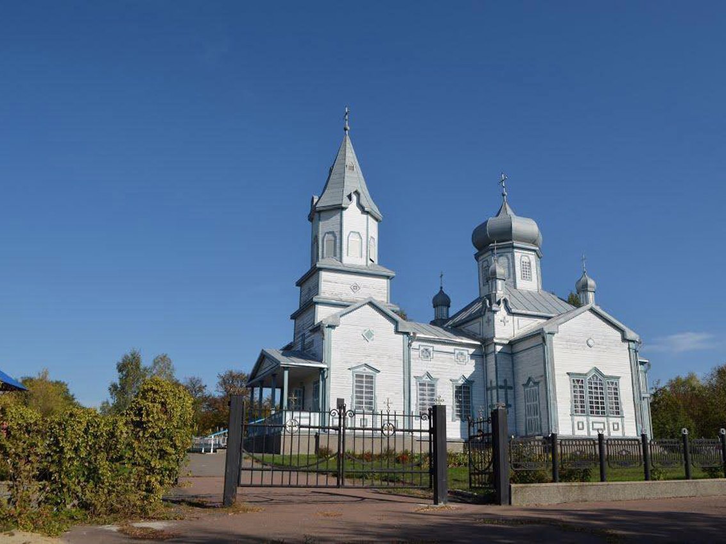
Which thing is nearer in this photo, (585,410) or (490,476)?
(490,476)

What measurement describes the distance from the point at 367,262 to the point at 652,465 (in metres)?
19.6

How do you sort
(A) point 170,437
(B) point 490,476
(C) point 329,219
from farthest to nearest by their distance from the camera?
(C) point 329,219, (B) point 490,476, (A) point 170,437

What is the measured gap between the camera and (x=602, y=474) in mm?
13250

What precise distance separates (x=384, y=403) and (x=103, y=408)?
23933 millimetres

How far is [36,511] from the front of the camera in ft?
28.4

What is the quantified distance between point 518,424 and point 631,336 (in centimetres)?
673

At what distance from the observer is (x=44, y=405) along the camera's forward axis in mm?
54034

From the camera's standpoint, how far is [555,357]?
28856mm

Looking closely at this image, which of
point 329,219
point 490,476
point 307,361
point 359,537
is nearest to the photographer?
point 359,537

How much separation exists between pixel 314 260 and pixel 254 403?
25.8 ft

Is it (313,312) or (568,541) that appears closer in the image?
(568,541)

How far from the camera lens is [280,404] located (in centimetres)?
2864

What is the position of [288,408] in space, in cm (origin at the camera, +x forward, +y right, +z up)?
(2708, -310, -572)

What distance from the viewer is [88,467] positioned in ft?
30.4

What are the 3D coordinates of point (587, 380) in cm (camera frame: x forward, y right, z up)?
(2905, 1008, -490)

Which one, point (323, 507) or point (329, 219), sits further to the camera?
point (329, 219)

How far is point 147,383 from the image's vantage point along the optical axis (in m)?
9.96

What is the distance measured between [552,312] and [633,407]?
21.4ft

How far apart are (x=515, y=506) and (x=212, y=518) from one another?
17.7 feet

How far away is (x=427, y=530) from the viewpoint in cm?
885

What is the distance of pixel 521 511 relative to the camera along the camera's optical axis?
11.0m

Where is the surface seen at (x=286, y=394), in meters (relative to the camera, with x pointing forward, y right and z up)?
(26.42, -3.11, -5.01)
